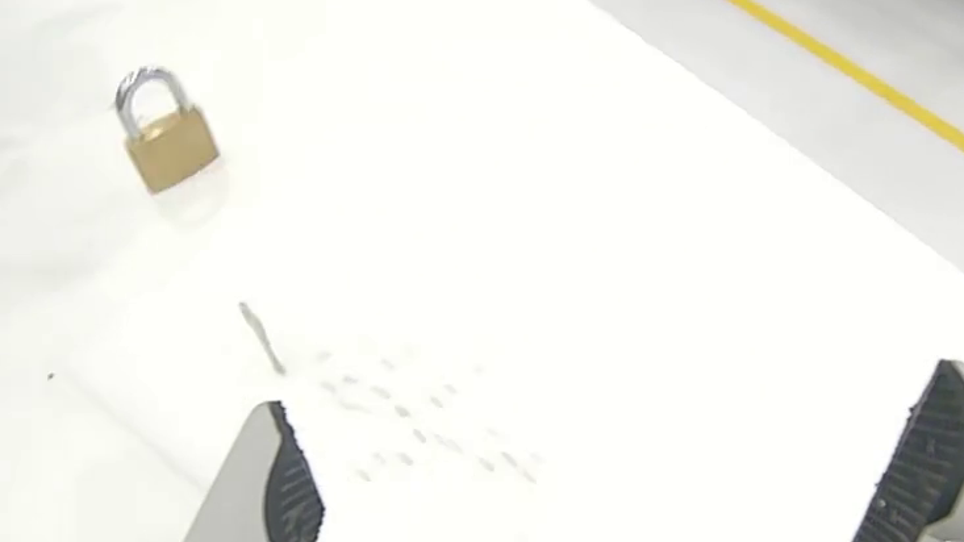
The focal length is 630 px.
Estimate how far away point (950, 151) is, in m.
1.69
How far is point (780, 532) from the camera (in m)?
0.27
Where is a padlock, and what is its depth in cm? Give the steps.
Location: (168, 149)
Opposite edges: (127, 142), (197, 106)
Apparent size = √((197 − 127)² + (142 − 106)²) = 79 px
Physical size ≈ 4.2 cm
Depth = focal length × physical size / apparent size = 630 × 4.2 / 79 = 33.5 cm
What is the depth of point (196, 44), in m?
0.43
